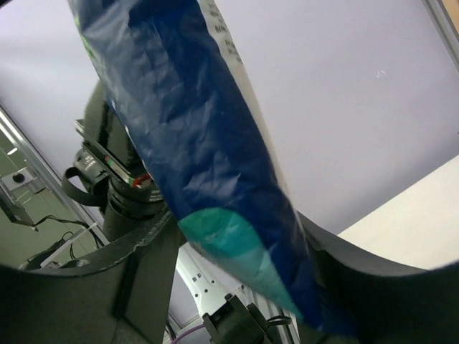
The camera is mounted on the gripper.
Relative to the jaws, the side-to-side position of the blue chips bag at 165,56 is 2 cm to the left.
From where the picture was taken, the blue chips bag at 165,56 is about 9 cm away.
